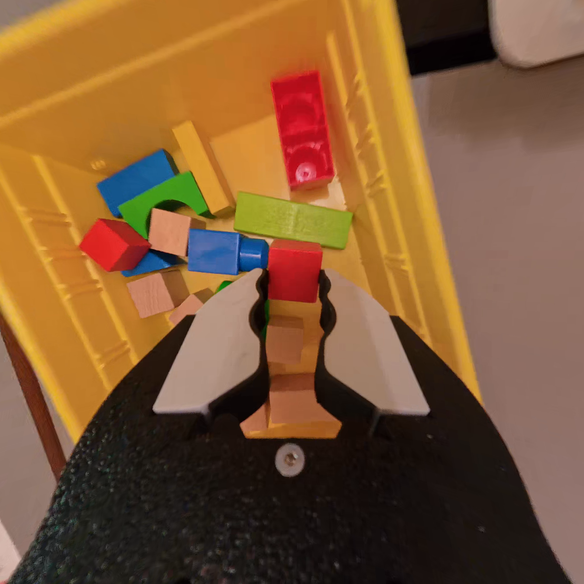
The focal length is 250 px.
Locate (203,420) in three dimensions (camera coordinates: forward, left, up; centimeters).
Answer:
(6.2, 2.2, -3.2)

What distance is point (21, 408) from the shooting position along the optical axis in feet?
0.794

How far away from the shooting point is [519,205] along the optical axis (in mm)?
202

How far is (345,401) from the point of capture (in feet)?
0.222

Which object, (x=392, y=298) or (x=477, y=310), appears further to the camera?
(x=477, y=310)

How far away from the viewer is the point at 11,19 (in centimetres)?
18.6

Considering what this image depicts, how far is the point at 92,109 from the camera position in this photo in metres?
0.138

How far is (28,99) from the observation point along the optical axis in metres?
0.122

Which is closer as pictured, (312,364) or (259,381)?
(259,381)

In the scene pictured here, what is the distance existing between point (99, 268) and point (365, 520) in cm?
20.3

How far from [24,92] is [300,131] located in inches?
5.57

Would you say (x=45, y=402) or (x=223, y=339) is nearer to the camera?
(x=223, y=339)

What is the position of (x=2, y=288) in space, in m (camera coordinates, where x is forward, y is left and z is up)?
(0.120, 0.142, 0.002)

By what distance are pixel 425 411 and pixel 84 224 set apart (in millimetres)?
222

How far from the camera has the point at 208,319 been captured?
0.090 m

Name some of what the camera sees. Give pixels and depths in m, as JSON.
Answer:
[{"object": "yellow box", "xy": [132, 95], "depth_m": 0.138}, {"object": "small red block", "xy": [293, 268], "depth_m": 0.138}]

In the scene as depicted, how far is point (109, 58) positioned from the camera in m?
0.116

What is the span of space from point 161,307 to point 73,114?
0.125m
